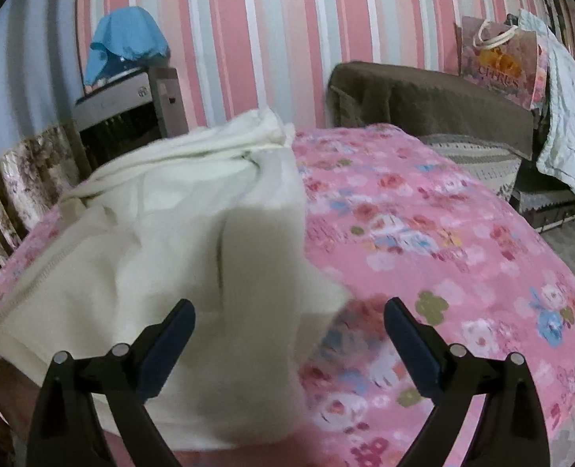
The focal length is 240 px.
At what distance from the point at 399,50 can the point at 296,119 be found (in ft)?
1.991

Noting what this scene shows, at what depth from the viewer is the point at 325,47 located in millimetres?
787

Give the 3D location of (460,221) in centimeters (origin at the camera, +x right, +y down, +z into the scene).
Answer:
(19.3, -1.3, 22.3)

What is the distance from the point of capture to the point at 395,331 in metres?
0.094

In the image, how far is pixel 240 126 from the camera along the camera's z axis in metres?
0.397

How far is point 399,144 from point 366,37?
2.387 feet

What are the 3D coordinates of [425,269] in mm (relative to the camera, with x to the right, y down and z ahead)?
(116, 30, 180)

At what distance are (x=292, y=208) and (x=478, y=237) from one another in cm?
19.9

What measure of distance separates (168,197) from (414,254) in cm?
31.7

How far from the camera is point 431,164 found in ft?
1.169

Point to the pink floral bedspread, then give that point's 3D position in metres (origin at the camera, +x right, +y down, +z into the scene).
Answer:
(426, 239), at (0.133, 0.006, 0.207)

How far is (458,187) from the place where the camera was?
0.280 meters

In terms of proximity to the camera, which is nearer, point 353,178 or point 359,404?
point 359,404

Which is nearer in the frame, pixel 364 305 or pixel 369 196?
pixel 364 305

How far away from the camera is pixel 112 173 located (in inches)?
14.55

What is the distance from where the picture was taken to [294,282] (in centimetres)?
15.6

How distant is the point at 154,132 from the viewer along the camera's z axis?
67.0cm

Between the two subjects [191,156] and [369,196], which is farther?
[191,156]
